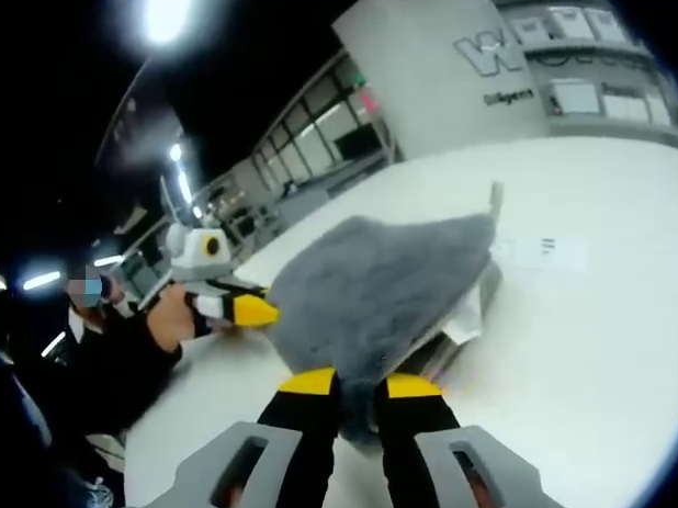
Quick one: depth of pixel (538, 272) (meters)? Return JSON. Answer: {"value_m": 0.14}
How far is pixel (426, 123) from me, looking through this camera (meters)? Return JSON. Answer: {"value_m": 2.05}
Please identify which of pixel (261, 170) and pixel (411, 79) is nearest the camera. Return JSON. Answer: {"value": "pixel (411, 79)"}
Pick the nearer of pixel (248, 179) and pixel (297, 241). Return JSON. Answer: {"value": "pixel (297, 241)"}
